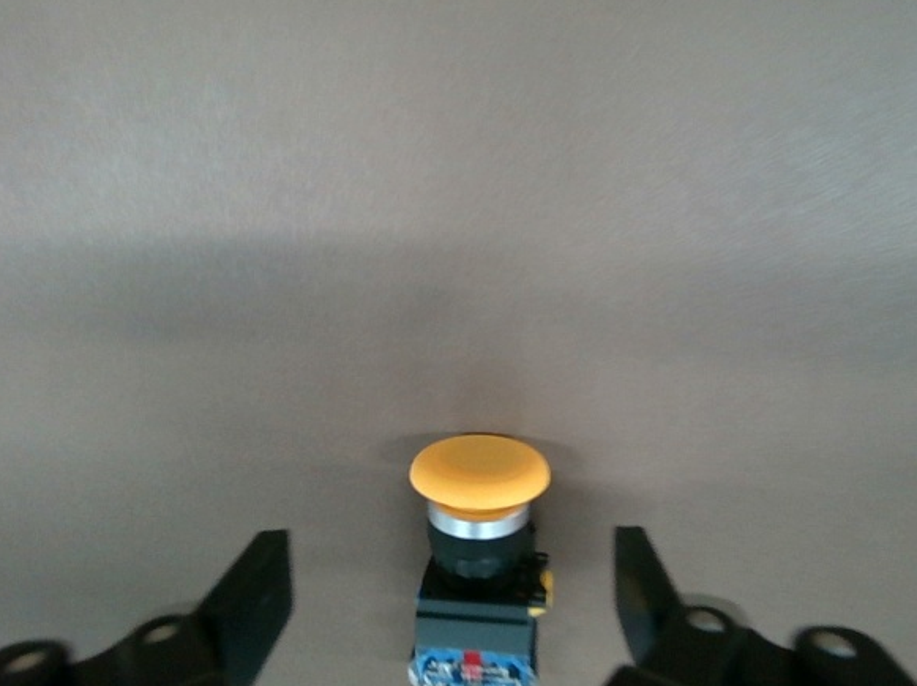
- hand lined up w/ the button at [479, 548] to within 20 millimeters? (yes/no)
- yes
